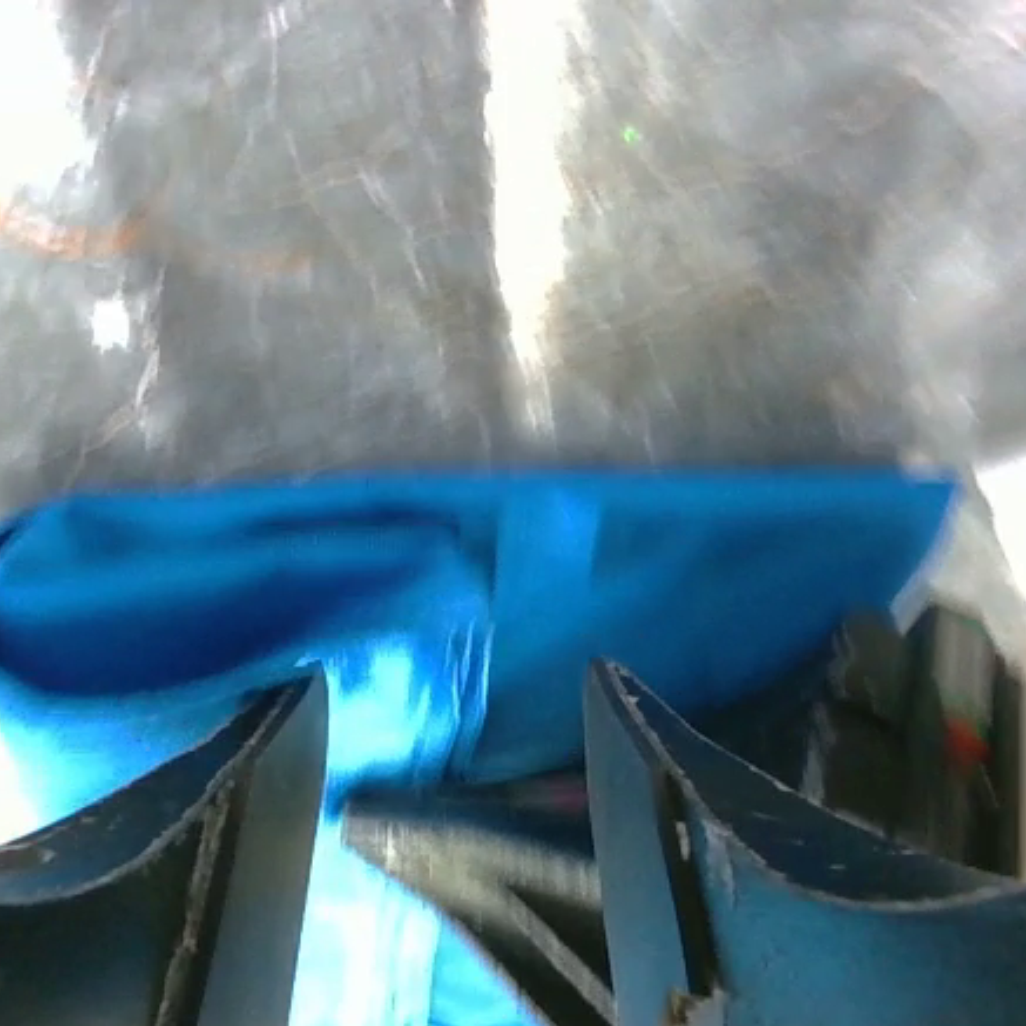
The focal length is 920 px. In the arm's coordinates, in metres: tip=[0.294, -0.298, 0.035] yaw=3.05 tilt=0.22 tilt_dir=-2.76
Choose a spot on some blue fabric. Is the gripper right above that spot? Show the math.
Blue fabric: pixel (454, 599)
Spot straight below the gripper: (439, 620)
Gap right in the picture ≈ 0.003 m
Gap up in the picture ≈ 0.003 m
Picture right, in the arm's axes = (cos(yaw), sin(yaw)) = (cos(3.05), sin(3.05)) = (-0.996, 0.091)
Picture up, in the arm's axes = (-sin(yaw), cos(yaw)) = (-0.091, -0.996)
Move = gap right * picture right + gap up * picture up = 0.003 * (-0.996, 0.091) + 0.003 * (-0.091, -0.996) = (-0.003, -0.003) m
Target = tip + move = (0.294, -0.298) + (-0.003, -0.003) = (0.291, -0.301) m
Distance to move = sqrt((-0.003)^2 + (-0.003)^2) = 0.004 m
Lined up (within 0.02 m)? 0.004 < 0.02, so yes
